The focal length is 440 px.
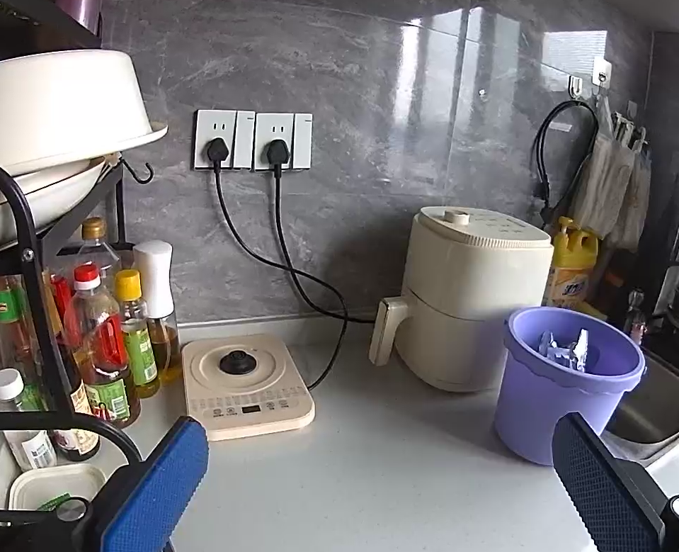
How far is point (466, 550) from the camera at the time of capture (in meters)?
0.379

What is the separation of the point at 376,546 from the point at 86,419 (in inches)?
12.22

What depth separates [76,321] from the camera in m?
0.453

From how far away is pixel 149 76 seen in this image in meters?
0.531

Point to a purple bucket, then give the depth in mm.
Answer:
(561, 389), 435 mm

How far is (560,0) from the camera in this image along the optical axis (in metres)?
0.683

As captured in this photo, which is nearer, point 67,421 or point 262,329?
point 67,421

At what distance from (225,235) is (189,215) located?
66mm

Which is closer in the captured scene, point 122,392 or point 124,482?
point 124,482

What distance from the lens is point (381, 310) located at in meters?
0.659

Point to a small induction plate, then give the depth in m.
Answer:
(247,385), 0.592 m

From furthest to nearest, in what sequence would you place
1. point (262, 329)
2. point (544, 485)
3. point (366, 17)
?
point (262, 329), point (366, 17), point (544, 485)

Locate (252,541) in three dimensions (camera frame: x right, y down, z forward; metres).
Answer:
(-0.095, 0.269, 0.383)

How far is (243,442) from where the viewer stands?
1.710 feet

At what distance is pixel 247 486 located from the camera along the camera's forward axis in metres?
0.452

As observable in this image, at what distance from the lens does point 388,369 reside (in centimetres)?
70.7

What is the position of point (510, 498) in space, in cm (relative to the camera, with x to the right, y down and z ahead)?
(20.3, 26.9, 44.8)

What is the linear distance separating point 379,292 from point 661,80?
90.6cm

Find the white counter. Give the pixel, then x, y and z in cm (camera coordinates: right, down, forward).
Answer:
(364, 524), at (2.3, 26.6, 41.4)

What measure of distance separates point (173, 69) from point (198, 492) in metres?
0.552
